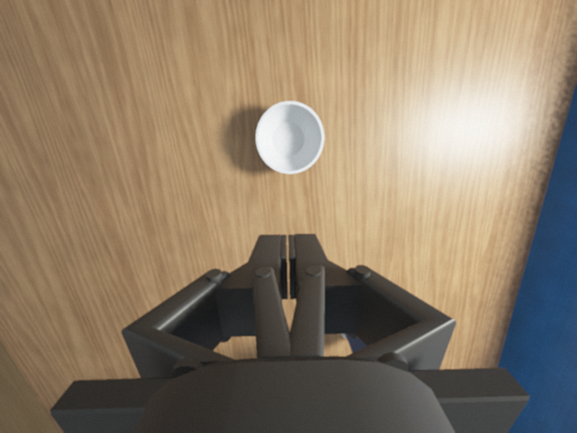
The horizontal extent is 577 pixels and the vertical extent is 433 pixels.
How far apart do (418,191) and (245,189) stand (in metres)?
0.280

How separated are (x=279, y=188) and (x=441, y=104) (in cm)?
26.7

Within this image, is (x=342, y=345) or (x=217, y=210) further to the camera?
(x=342, y=345)

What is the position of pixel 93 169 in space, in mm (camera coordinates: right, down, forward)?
(-273, -66, 316)

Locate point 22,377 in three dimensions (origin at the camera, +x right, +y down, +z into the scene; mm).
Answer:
(-1543, 932, 1308)

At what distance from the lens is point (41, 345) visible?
395 millimetres

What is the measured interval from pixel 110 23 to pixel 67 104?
0.113m

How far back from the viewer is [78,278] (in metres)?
0.363

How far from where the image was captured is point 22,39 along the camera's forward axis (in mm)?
266

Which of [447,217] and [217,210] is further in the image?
[447,217]

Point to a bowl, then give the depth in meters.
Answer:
(289,137), 0.323 meters

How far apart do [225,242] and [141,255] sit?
13.4cm

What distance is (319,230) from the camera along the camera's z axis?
375 mm

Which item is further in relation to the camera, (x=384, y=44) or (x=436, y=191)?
(x=436, y=191)

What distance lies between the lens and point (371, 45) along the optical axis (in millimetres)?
300

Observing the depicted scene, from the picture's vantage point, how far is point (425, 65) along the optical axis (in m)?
0.313

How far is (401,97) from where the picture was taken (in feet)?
1.061

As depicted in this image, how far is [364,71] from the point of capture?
30.9cm
